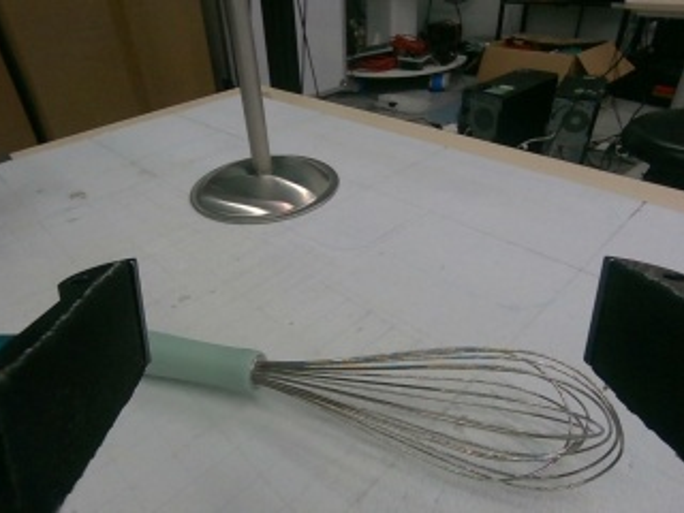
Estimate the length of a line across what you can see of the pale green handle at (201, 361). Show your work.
Actual span ≈ 2.2 cm
Edge pixels: (198, 384), (205, 342)
Span in pixels = √((205 - 198)² + (384 - 342)²) = 43 px
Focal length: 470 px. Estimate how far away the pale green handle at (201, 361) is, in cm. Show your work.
Distance = focal length × actual span / span in pixels = 470 × 2.2 / 43 = 24.0 cm
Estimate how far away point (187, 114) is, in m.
0.709
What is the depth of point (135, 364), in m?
0.088
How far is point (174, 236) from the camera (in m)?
0.406
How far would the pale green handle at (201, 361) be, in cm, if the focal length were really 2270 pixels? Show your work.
Distance = focal length × actual span / span in pixels = 2270 × 2.2 / 43 = 116.1 cm
